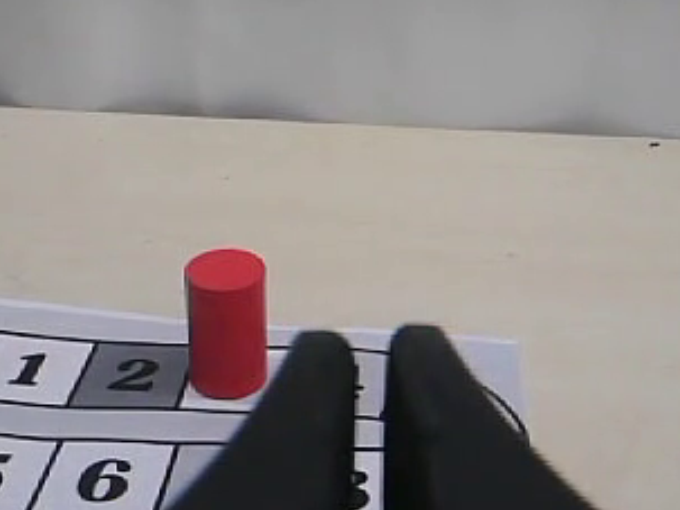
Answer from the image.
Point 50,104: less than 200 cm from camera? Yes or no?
yes
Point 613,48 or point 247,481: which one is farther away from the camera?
point 613,48
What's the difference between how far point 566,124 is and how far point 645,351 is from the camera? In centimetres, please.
about 20.2 cm
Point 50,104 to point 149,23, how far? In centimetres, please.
about 9.4 cm
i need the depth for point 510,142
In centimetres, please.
about 70.3 cm
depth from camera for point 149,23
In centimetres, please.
about 70.2 cm
